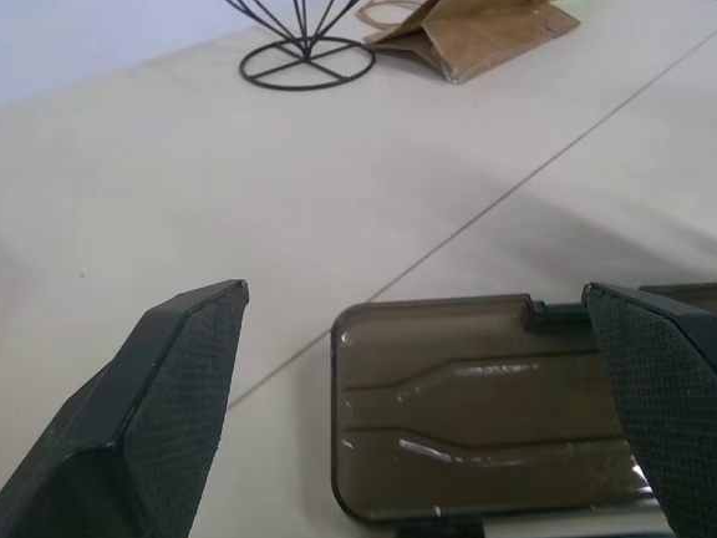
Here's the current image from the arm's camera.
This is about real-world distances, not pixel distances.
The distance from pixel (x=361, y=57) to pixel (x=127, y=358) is 0.46 m.
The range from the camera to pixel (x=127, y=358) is 0.07 m.
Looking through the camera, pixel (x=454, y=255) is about 0.26 m away.
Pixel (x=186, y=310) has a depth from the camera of 0.08 m.
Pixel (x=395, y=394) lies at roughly 0.19 m from the camera.
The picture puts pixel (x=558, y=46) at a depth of 0.48 m.
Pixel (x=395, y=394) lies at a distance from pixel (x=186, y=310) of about 0.13 m.
